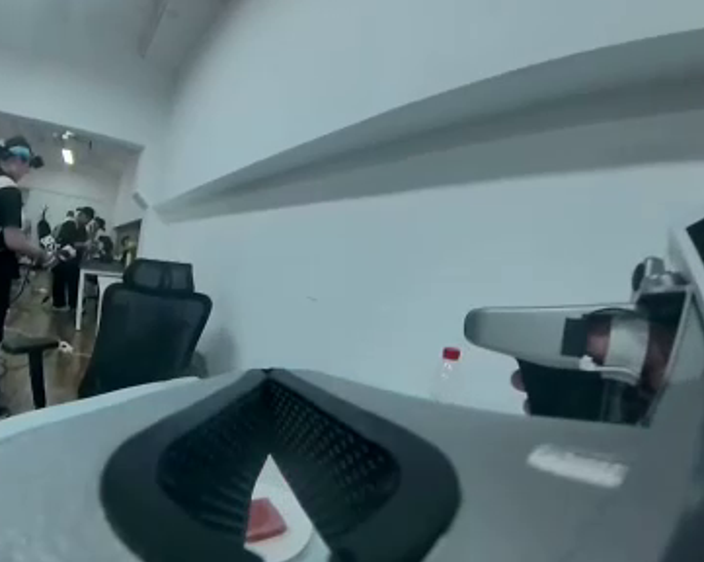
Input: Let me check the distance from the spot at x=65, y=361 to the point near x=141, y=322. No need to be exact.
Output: Approx. 155 cm.
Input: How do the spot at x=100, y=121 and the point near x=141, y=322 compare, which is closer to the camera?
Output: The point near x=141, y=322.
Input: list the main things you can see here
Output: black mesh chair, red-capped bottle, gripper, people, table, white wall
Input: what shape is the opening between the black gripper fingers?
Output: It's roughly triangular, narrowing to a point at the top.
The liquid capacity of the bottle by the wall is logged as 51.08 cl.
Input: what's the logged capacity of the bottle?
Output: 51.08 cl
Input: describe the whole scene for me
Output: A wrist or gripper camera looks out past black textured fingers, with a small reddish block on something white visible between them. Behind are a black mesh-backed chair, a clear bottle with a red cap and a plain white wall, with part of another device and a hand at the right. On the left, several people are standing in a room beyond, near a table.
